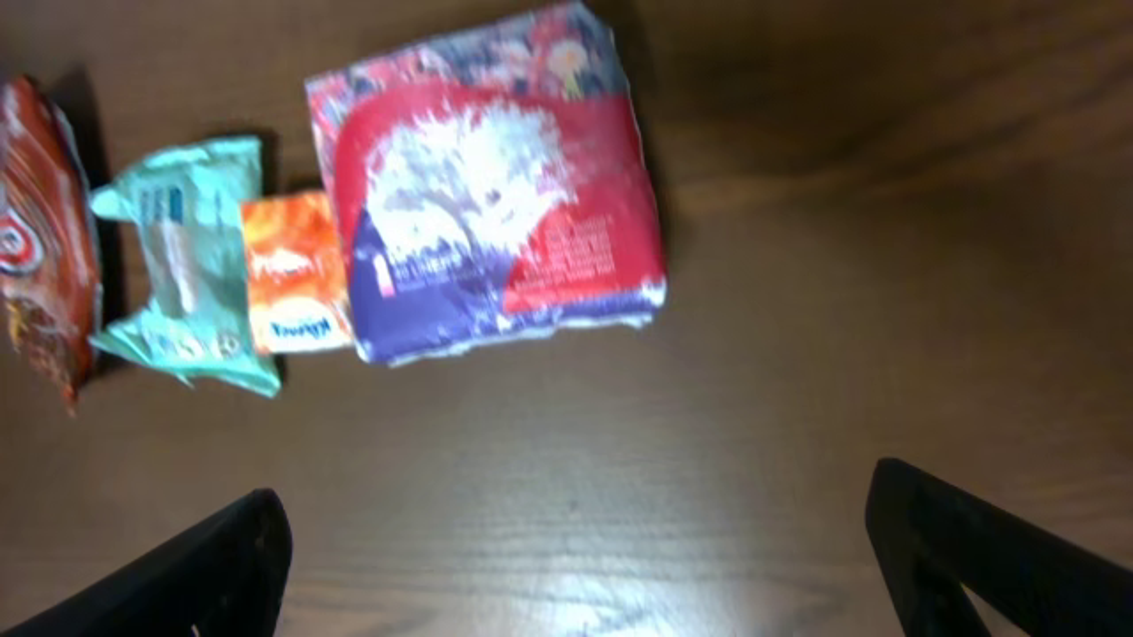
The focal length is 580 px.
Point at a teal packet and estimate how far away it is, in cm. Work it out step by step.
Location: (179, 193)
Opposite edges: (167, 150), (186, 382)
Size in the image = sqrt((186 - 167)**2 + (382 - 150)**2) = 233 px
Real size ~ 11.2 cm
Depth = focal length * real size / size in the image = 580 * 11.2 / 233 = 27.9 cm
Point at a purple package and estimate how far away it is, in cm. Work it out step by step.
Location: (478, 140)
Opposite edges: (337, 220), (642, 157)
Size in the image = sqrt((642 - 337)**2 + (220 - 157)**2) = 311 px
Real size ~ 12.5 cm
Depth = focal length * real size / size in the image = 580 * 12.5 / 311 = 23.3 cm
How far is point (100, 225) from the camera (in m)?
0.315
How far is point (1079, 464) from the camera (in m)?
0.239
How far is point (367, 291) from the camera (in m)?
0.233
